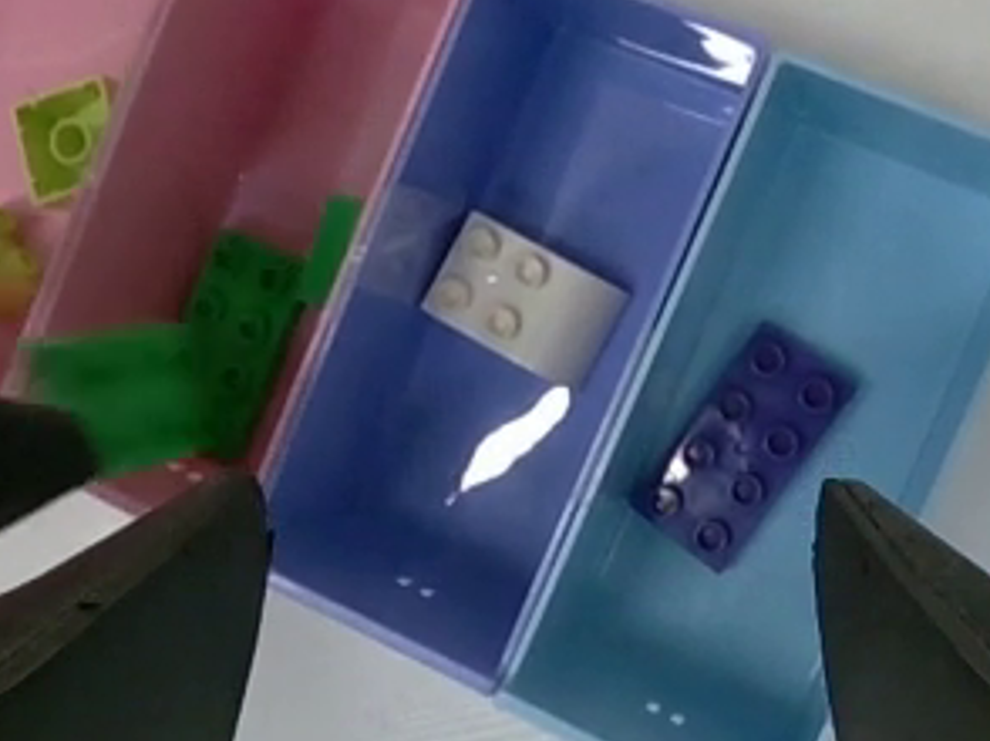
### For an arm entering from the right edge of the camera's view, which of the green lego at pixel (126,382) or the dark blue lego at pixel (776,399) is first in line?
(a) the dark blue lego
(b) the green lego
a

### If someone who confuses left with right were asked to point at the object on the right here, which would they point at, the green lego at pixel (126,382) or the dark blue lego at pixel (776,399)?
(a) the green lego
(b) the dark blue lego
a

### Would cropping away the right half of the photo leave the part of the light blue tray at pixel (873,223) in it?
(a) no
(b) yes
a

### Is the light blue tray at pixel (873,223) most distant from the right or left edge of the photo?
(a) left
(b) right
a

